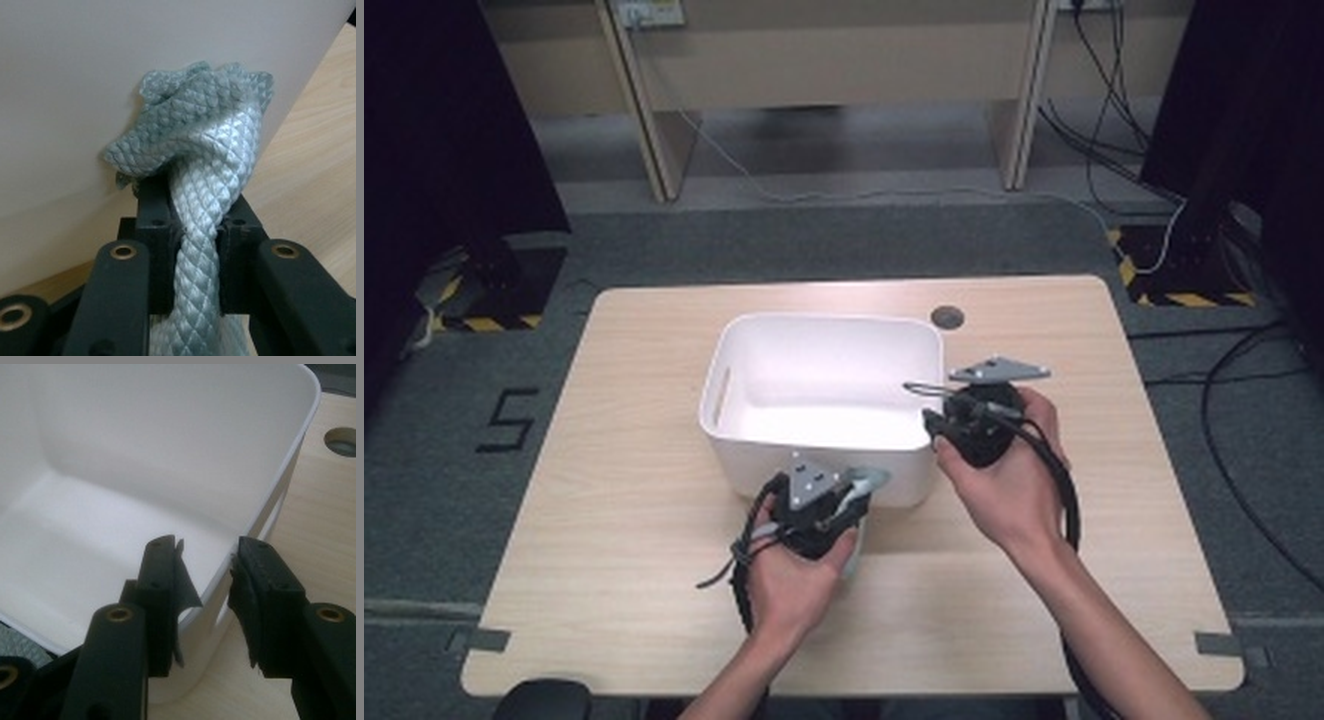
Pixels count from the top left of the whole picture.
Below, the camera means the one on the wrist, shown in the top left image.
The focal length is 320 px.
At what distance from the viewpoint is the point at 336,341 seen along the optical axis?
49 mm

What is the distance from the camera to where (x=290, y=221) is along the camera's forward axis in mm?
198

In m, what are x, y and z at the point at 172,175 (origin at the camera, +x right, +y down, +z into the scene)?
(-0.002, -0.001, 0.092)

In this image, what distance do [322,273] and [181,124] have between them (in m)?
0.048

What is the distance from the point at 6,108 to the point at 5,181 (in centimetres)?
2.3

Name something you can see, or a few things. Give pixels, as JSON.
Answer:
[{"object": "braided rope", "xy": [201, 170]}]

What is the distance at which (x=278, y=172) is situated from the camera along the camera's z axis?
221 millimetres

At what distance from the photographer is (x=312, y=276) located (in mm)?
64

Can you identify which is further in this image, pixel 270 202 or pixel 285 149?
pixel 285 149

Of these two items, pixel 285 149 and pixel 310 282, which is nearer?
pixel 310 282

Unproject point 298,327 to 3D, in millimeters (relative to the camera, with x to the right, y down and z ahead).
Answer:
(19, 24, 53)

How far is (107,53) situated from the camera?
0.070m

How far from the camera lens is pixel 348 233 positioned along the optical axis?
7.89 inches

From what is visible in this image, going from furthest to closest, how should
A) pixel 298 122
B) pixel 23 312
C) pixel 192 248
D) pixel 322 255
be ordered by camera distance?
pixel 298 122, pixel 322 255, pixel 192 248, pixel 23 312

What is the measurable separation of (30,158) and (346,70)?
33.7 centimetres

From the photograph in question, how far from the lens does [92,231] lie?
132mm

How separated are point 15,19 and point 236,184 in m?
0.064

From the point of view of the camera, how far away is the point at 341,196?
0.219 meters
